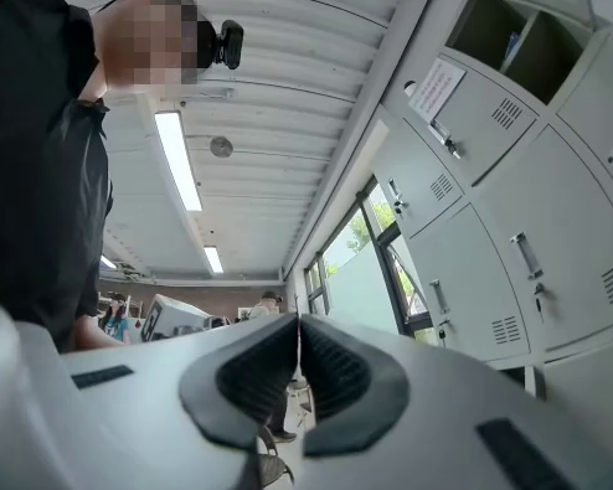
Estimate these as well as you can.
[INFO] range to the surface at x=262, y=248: 12.5 ft
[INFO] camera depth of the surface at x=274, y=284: 16.0 ft
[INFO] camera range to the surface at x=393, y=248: 6.0 ft
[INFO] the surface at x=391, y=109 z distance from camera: 4.1 ft
